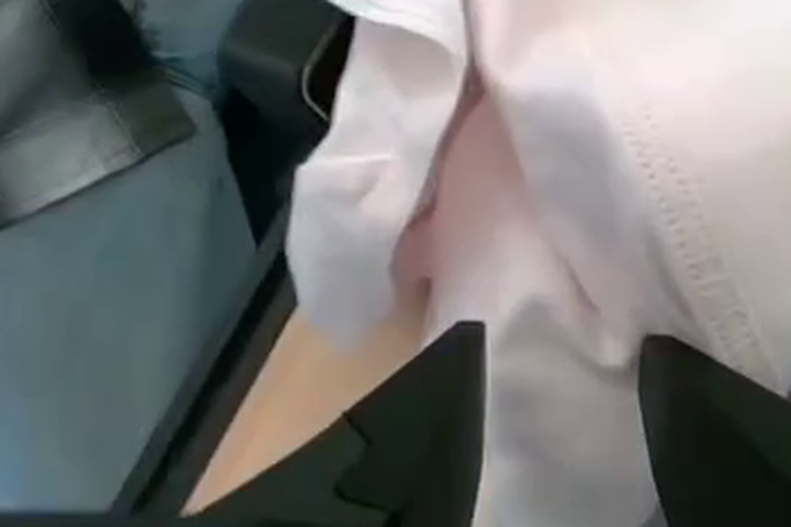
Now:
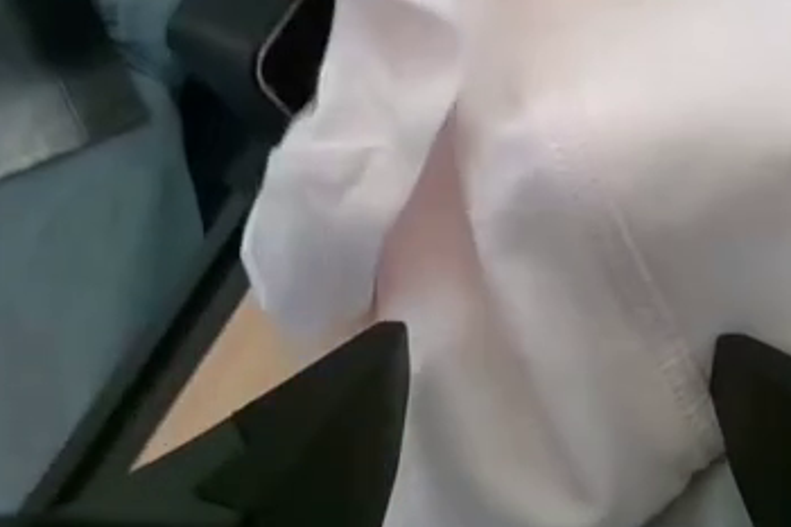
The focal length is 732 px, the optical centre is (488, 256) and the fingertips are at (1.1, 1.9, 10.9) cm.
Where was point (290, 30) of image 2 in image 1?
[329, 49]
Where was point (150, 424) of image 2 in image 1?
[222, 424]
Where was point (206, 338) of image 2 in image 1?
[270, 338]
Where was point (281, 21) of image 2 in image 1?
[320, 43]
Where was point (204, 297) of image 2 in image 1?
[265, 301]
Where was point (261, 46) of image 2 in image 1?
[304, 66]
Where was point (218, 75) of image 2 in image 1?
[261, 90]
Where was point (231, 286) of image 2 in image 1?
[286, 288]
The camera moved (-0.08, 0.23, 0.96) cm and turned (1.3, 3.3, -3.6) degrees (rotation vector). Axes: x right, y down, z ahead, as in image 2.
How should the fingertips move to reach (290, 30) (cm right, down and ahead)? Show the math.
Same point in image 1: (329, 49)
Lens distortion: small
Corrected for the turn = (329, 49) rotated by (-1.3, -3.3, 3.6) degrees = (298, 53)
Shift in y = 53 − 30 = 23 px
Pixels from centre = 53 − 256 = -203 px
Depth = (focal length × move down − pixels from centre × move ahead) ÷ shift = (732 × 0.23 − (-203) × 0.96) ÷ 23 = (168.36 − (-194.88)) ÷ 23 = 363.24 ÷ 23 = 15.8 cm
Right of the camera = (x − centre x) × depth ÷ focal length = (290 − 488) × 15.8 ÷ 732 = -4.3 cm
Down from the camera = (y − centre y) × depth ÷ focal length = (30 − 256) × 15.8 ÷ 732 = -4.9 cm
Offset = (right, down, depth) − fingertips = (-4.3, -4.9, 15.8) − (1.1, 1.9, 10.9) = (-5.4, -6.8, 4.9) cm
Would closing now pinch that exact spot? no
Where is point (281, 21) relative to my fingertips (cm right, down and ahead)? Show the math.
Same point in image 1: (320, 43)
Lens distortion: small
Corrected for the turn = (320, 43) rotated by (-1.3, -3.3, 3.6) degrees = (290, 46)
Shift in y = 46 − 21 = 25 px
Pixels from centre = 46 − 256 = -210 px
Depth = (focal length × move down − pixels from centre × move ahead) ÷ shift = (732 × 0.23 − (-210) × 0.96) ÷ 25 = (168.36 − (-201.6)) ÷ 25 = 369.96 ÷ 25 = 14.8 cm
Right of the camera = (x − centre x) × depth ÷ focal length = (281 − 488) × 14.8 ÷ 732 = -4.2 cm
Down from the camera = (y − centre y) × depth ÷ focal length = (21 − 256) × 14.8 ÷ 732 = -4.8 cm
Offset = (right, down, depth) − fingertips = (-4.2, -4.8, 14.8) − (1.1, 1.9, 10.9) = (-5.3, -6.7, 3.9) cm
Would closing now pinch that exact spot? no
